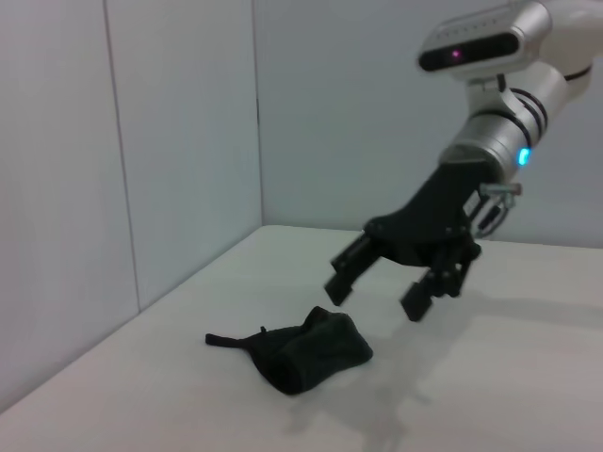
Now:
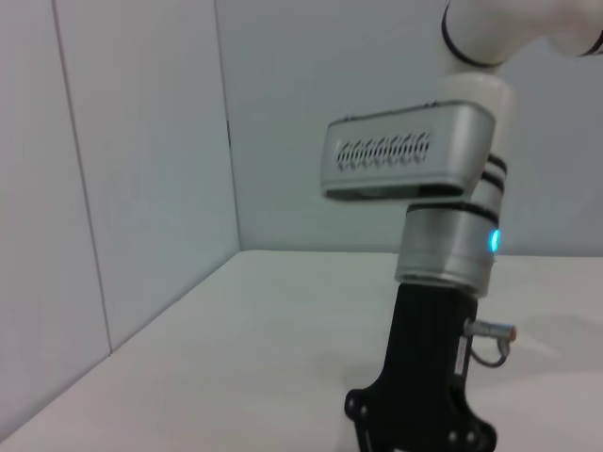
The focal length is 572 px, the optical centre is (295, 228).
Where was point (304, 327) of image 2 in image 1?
[323, 299]
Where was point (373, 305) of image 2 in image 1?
[390, 283]
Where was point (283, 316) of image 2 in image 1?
[302, 289]
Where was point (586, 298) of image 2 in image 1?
[599, 288]
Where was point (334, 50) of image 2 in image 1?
[365, 32]
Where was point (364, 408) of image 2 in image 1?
moved
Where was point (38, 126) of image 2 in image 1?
[82, 94]
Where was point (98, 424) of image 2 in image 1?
[128, 376]
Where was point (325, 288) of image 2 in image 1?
hidden
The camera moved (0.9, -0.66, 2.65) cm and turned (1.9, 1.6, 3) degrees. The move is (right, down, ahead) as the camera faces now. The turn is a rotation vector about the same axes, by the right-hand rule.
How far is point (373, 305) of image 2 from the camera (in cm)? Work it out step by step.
Same point in image 1: (390, 283)
Lens distortion: small
With the camera's turn undone = (390, 283) rotated by (-1.9, -1.6, -3) degrees = (377, 297)
Disparity in y = 297 - 305 = -8 px, too small to triangulate
Estimated depth ≈ 74.0 cm
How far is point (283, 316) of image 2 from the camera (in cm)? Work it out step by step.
Same point in image 1: (302, 289)
Lens distortion: small
With the camera's turn undone = (302, 289) rotated by (-1.9, -1.6, -3) degrees = (290, 308)
Disparity in y = 308 - 316 = -8 px, too small to triangulate
Estimated depth ≈ 72.1 cm
